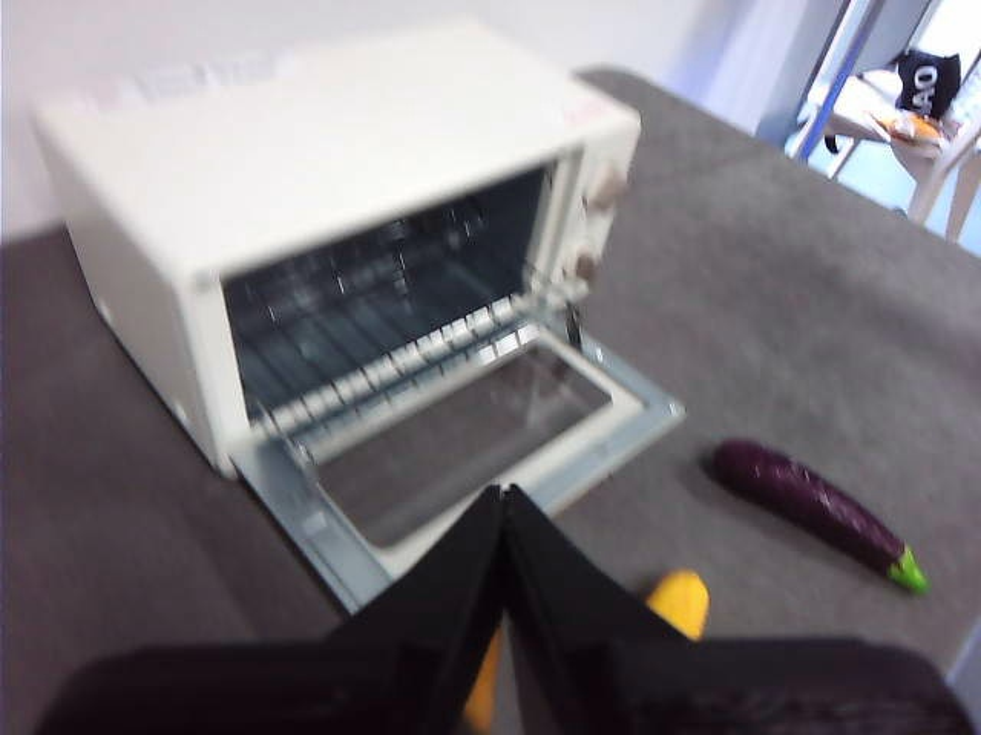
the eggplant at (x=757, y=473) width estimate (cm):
4
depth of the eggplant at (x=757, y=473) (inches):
21
